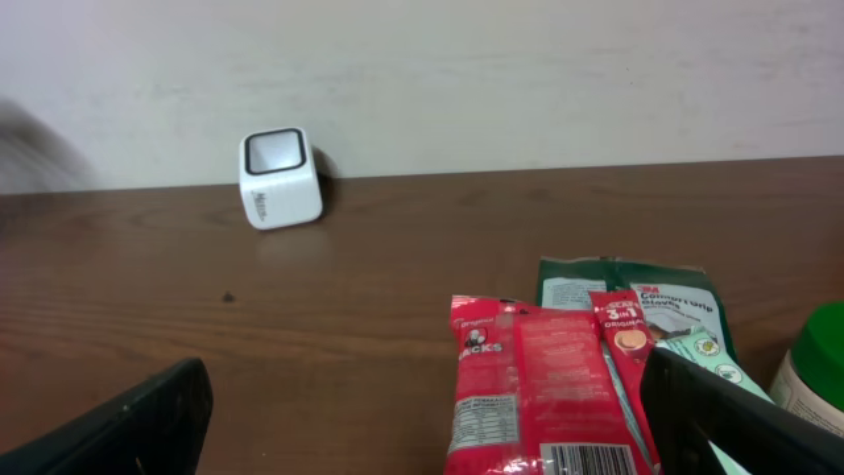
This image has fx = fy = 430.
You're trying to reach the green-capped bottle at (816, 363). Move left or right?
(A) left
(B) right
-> B
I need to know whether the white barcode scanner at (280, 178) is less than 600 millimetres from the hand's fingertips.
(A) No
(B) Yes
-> B
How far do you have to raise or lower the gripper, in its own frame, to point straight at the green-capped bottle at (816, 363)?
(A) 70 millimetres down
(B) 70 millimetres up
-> A
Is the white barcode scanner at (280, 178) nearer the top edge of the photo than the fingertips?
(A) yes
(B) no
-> A
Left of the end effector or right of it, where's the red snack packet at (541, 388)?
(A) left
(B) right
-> B
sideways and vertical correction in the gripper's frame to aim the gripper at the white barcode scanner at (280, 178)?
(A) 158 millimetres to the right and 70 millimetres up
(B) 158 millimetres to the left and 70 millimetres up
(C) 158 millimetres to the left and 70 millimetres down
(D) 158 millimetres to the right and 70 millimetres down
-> C
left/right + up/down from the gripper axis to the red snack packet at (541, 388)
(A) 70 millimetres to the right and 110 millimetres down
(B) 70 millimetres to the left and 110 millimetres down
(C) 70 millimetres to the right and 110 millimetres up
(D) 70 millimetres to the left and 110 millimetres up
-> A
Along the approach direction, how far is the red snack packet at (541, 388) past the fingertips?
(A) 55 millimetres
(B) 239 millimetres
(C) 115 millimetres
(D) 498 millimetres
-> C
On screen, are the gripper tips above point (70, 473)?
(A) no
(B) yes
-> B
